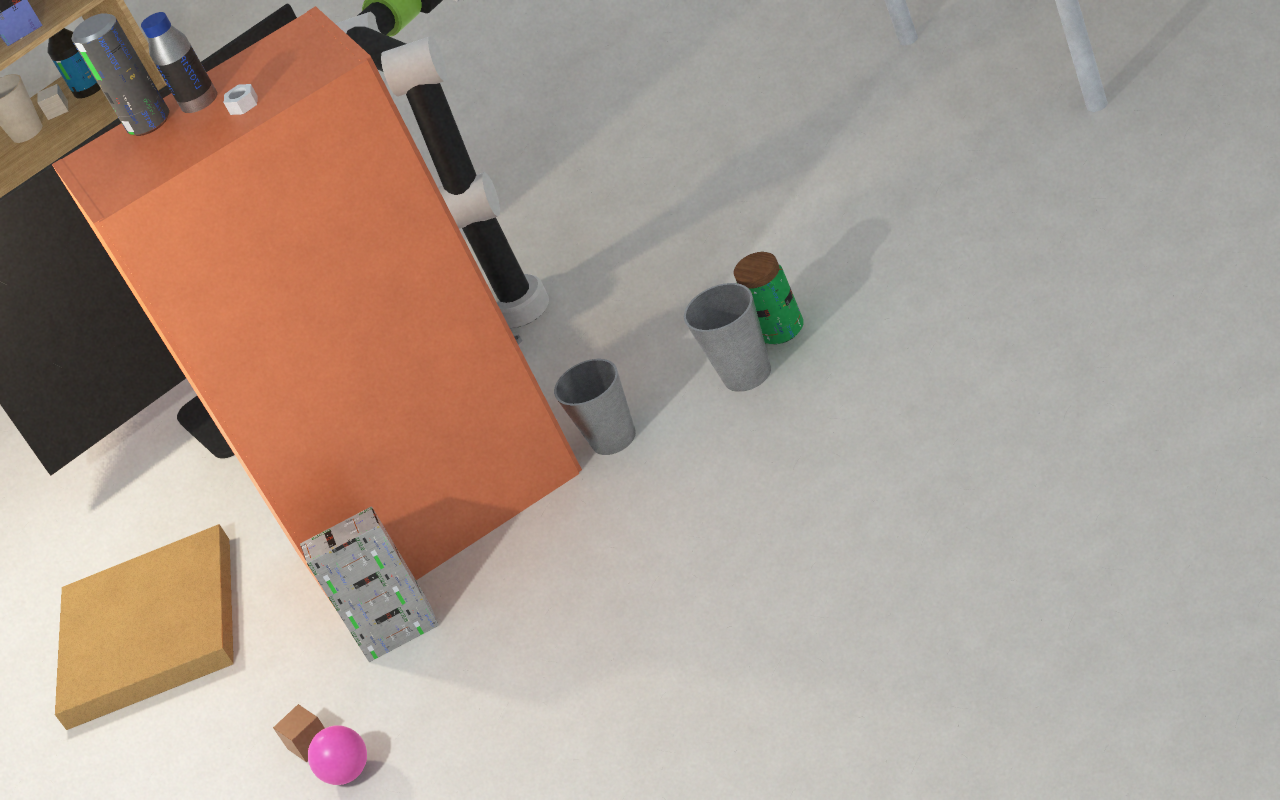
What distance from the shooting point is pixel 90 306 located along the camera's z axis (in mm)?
3171

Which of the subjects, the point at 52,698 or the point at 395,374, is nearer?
the point at 395,374

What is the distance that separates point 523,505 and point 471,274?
33.7cm

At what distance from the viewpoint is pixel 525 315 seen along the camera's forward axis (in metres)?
3.257

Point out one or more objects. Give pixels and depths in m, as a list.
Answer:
- nut [240, 99]: 2.606 m
- cup [597, 405]: 2.933 m

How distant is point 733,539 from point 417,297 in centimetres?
46.3

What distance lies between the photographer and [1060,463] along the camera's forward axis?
8.854ft

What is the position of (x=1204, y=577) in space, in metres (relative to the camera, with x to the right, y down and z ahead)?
(0.589, 0.185, 2.496)

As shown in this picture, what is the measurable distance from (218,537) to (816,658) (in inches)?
35.35

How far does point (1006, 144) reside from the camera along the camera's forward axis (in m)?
3.187

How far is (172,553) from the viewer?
10.224 feet

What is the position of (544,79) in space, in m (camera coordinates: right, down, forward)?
(-0.150, -0.502, 3.749)

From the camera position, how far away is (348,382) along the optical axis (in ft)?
9.115

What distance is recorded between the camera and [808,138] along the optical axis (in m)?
3.364

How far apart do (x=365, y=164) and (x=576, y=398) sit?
48.5 centimetres

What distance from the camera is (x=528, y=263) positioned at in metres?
3.381

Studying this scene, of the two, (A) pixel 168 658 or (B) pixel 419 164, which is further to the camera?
(A) pixel 168 658

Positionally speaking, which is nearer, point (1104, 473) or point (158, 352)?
point (1104, 473)
